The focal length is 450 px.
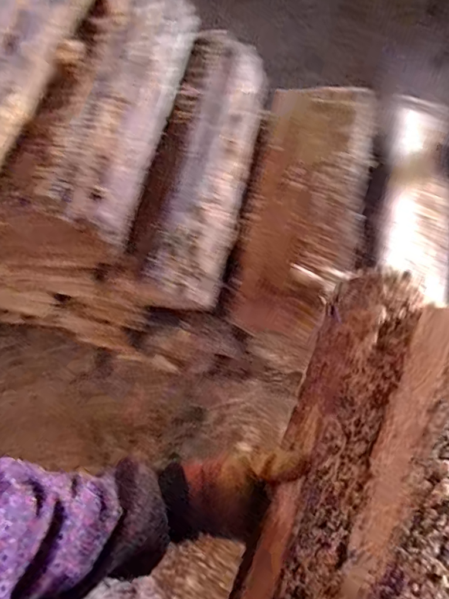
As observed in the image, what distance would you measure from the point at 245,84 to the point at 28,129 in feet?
1.461

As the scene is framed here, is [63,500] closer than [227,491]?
Yes

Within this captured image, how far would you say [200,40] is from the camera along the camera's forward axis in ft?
2.987

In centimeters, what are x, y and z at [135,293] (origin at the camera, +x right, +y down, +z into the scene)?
(-15.7, -1.1, 79.9)

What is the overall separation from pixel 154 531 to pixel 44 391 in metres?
1.125

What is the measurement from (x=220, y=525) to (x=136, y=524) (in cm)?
9.4

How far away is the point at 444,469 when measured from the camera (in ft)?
1.107

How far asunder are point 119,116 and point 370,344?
20.00 inches

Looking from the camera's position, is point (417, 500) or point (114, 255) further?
point (114, 255)

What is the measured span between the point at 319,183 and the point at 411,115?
0.240 m

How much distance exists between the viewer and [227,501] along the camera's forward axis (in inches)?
17.11

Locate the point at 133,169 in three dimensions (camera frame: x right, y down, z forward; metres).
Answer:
(-0.141, -0.201, 0.701)

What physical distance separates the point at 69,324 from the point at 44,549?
80.2 cm

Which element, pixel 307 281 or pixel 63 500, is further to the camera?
pixel 307 281

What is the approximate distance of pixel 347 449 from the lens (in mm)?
391

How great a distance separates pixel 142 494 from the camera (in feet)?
1.287

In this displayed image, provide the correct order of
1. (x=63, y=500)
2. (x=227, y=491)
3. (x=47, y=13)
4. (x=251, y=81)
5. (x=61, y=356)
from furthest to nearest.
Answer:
(x=61, y=356) > (x=251, y=81) > (x=47, y=13) > (x=227, y=491) > (x=63, y=500)

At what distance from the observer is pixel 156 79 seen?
31.37 inches

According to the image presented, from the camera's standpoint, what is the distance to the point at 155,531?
392 mm

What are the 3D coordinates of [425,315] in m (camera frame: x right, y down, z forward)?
(0.186, 0.015, 0.420)

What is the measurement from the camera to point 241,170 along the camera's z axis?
0.834 metres

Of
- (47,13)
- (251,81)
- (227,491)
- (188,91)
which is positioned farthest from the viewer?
(251,81)

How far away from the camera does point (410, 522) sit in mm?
332
